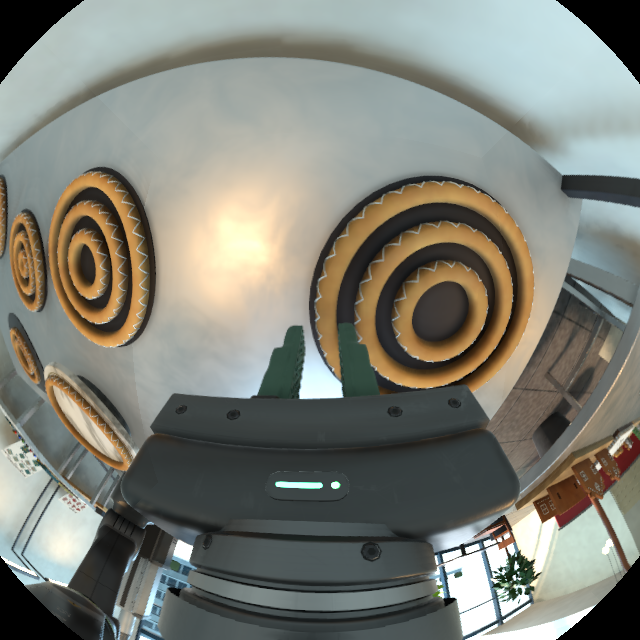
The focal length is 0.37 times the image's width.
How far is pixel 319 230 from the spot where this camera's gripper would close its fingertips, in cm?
8.1

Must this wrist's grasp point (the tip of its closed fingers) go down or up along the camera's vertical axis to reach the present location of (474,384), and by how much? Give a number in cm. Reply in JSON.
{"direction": "down", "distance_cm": 5.6}

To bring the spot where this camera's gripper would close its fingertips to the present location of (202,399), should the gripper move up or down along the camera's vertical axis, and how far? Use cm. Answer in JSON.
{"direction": "down", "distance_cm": 1.7}

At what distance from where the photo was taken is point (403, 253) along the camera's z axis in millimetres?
161

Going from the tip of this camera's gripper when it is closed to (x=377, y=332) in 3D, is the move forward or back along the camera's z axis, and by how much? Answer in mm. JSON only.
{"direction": "forward", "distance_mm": 40}

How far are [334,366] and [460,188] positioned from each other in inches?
6.98

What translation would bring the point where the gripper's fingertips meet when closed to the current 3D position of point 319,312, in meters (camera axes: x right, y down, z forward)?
(-0.001, -0.017, 0.020)

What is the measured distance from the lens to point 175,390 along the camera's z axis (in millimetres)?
250

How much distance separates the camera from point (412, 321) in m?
0.20

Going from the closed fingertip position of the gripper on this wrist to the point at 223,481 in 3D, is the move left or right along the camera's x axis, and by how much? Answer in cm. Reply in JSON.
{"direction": "left", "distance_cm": 2.4}

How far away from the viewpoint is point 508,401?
127.5cm

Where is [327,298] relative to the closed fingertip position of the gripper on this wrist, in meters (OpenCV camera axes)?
(0.005, -0.028, 0.014)

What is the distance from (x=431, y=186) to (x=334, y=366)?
0.16m

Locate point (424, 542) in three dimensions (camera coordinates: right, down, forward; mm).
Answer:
(22, 48, 32)

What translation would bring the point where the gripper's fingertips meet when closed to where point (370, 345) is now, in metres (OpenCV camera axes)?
(0.040, 0.009, 0.029)

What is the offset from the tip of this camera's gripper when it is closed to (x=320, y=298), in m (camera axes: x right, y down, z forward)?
(-0.001, -0.028, 0.015)

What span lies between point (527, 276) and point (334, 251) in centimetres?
18.2

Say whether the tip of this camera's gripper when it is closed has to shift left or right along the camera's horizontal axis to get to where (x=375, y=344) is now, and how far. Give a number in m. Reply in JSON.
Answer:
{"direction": "right", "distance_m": 0.045}

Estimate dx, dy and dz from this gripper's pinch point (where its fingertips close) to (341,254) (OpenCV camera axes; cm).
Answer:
(1.4, -5.8, 0.0)

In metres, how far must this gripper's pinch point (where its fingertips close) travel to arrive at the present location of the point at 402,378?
0.10
